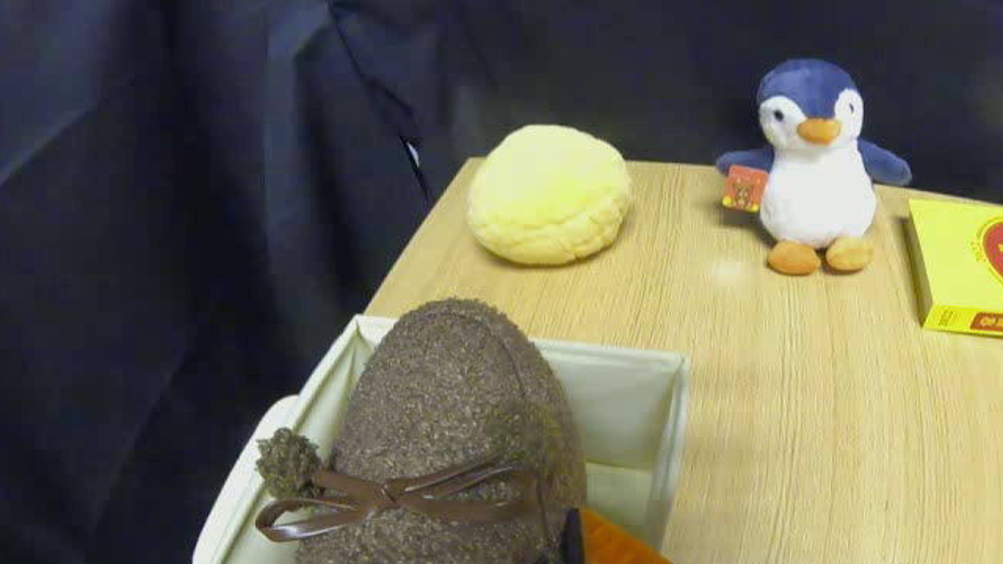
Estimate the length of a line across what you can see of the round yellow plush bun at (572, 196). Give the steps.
Physical span ≈ 16.0 cm
Edge pixels: (466, 196), (632, 196)
Span in the image = 632 - 466 = 166 px
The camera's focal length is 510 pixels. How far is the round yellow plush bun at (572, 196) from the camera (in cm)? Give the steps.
Depth = focal length · physical span / span in the image = 510 · 16.0 / 166 = 49.2 cm
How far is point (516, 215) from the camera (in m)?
0.461
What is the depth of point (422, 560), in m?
0.104
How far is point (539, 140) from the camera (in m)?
0.495
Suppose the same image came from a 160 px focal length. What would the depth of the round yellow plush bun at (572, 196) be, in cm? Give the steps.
Depth = focal length · physical span / span in the image = 160 · 16.0 / 166 = 15.4 cm
